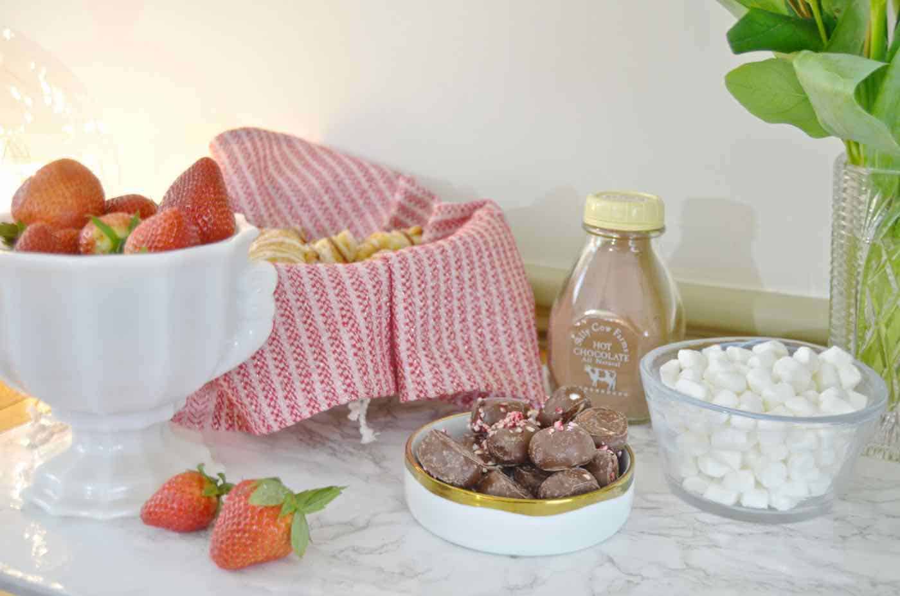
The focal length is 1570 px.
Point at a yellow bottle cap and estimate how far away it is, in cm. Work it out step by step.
Pixel: (625, 211)
Opposite edges: (584, 209), (665, 214)
Span in pixels = √((665 − 584)² + (214 − 209)²) = 81 px
True span ≈ 5.3 cm
Depth = focal length × true span / span in pixels = 1570 × 5.3 / 81 = 102.7 cm
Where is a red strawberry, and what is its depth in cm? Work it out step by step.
Pixel: (263, 523)
Opposite edges: (209, 550), (343, 487)
Span in pixels = √((343 − 209)² + (550 − 487)²) = 148 px
True span ≈ 7.8 cm
Depth = focal length × true span / span in pixels = 1570 × 7.8 / 148 = 82.7 cm
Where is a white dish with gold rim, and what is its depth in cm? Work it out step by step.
Pixel: (513, 512)
Opposite edges: (405, 492), (621, 525)
Span in pixels = √((621 − 405)² + (525 − 492)²) = 219 px
True span ≈ 11.9 cm
Depth = focal length × true span / span in pixels = 1570 × 11.9 / 219 = 85.3 cm
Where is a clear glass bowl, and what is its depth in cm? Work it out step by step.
Pixel: (758, 442)
Opposite edges: (652, 420), (855, 460)
Span in pixels = √((855 − 652)² + (460 − 420)²) = 207 px
True span ≈ 11.9 cm
Depth = focal length × true span / span in pixels = 1570 × 11.9 / 207 = 90.3 cm
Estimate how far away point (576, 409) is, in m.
0.91
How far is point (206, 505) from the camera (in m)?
0.87
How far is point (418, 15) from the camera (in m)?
1.19
